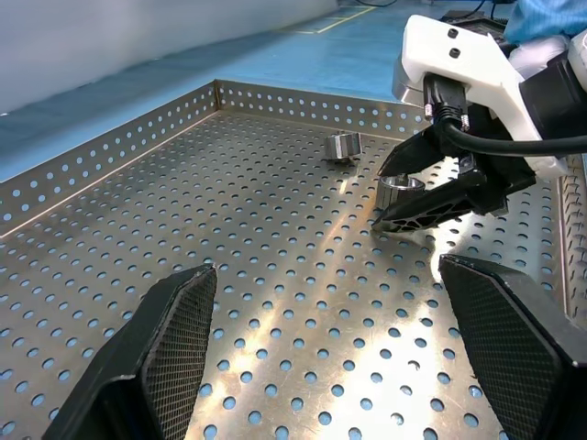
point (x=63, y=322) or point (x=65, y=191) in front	point (x=63, y=322)
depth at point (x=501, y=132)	20.2cm
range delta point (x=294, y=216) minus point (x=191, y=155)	-9.8cm
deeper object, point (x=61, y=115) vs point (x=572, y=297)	point (x=61, y=115)
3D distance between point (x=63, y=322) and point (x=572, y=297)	31.8cm
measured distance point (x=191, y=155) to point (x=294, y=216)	16.4cm
